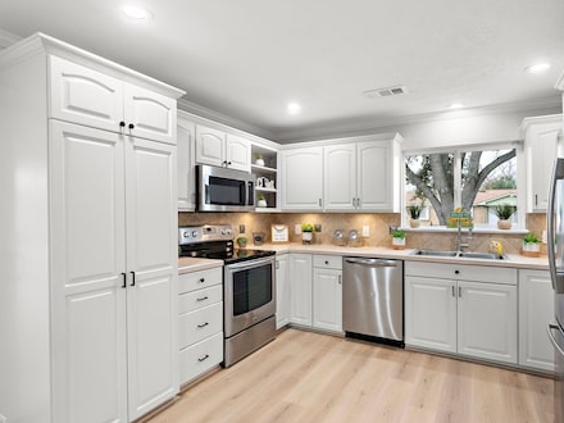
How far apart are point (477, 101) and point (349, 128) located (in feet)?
5.03

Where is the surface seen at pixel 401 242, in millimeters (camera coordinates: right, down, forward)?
(1412, 370, 3769)

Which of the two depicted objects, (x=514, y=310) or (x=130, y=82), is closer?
(x=130, y=82)

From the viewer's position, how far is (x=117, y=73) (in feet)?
6.96

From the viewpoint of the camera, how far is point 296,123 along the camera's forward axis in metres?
4.36

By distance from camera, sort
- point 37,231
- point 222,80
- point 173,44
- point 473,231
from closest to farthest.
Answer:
point 37,231, point 173,44, point 222,80, point 473,231

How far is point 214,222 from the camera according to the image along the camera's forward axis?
3820 millimetres

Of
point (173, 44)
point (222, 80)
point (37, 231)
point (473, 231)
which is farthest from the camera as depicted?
point (473, 231)

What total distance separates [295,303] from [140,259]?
7.01ft

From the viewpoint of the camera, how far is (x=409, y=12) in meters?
1.85

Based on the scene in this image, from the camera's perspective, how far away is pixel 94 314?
1992 millimetres

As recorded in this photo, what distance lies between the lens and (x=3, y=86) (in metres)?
2.09

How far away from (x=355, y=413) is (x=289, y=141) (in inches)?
143

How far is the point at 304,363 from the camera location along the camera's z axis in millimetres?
3012

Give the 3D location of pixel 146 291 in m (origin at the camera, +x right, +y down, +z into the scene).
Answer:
(-0.87, 0.53, 2.26)

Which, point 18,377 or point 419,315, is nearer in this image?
point 18,377

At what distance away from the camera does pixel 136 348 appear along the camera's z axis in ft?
7.20

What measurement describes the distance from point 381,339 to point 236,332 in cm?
152

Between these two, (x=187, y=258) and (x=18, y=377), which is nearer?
(x=18, y=377)

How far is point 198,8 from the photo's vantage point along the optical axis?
1.92 meters

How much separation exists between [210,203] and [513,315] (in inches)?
114

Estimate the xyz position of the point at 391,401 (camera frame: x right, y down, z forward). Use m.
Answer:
(0.81, 1.39, 2.35)

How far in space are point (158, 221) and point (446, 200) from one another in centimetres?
317
